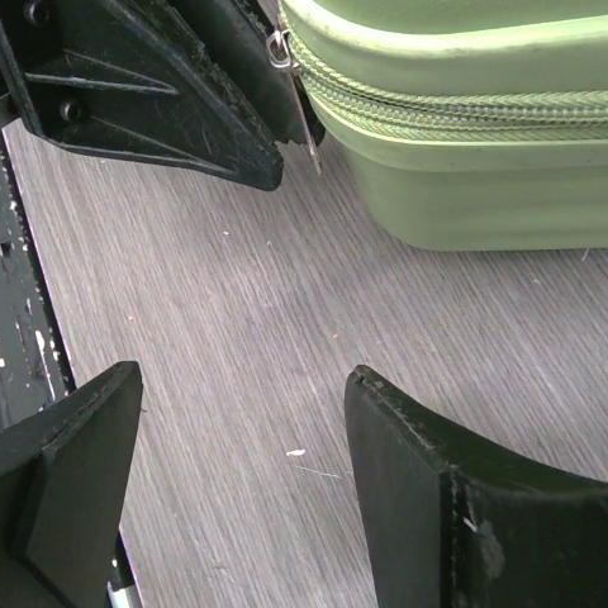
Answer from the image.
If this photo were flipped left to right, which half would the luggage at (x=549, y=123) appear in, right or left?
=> Left.
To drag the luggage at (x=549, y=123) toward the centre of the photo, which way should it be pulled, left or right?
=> Left.
